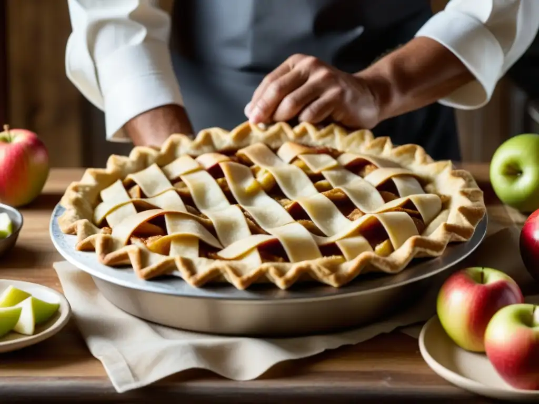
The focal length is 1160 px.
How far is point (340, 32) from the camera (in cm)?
123.3
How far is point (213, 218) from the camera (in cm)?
87.9
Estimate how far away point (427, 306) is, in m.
0.842
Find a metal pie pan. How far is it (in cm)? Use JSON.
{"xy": [263, 298], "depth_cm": 75.8}
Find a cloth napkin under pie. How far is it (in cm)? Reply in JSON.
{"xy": [235, 355], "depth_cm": 77.5}
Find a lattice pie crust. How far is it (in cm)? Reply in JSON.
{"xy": [271, 206], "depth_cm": 90.8}
